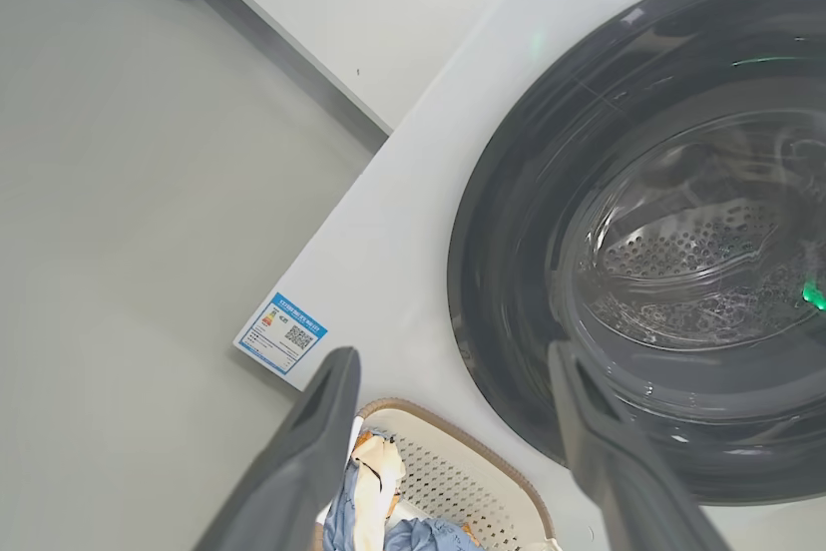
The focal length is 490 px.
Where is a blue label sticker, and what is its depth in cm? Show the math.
Position in the image: (280, 336)
Edge pixels: (258, 316), (304, 354)
Span in pixels = √((304 - 258)² + (354 - 316)²) = 60 px
Real span ≈ 6.4 cm
Depth = focal length × real span / span in pixels = 490 × 6.4 / 60 = 52.3 cm
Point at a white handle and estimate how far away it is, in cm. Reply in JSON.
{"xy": [551, 546], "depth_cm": 55.2}
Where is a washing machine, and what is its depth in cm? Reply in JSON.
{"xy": [724, 172], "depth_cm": 39.6}
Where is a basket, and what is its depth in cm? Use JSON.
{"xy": [463, 486], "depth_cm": 59.3}
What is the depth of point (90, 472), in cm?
42.6
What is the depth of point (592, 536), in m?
0.642
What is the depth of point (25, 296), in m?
0.470
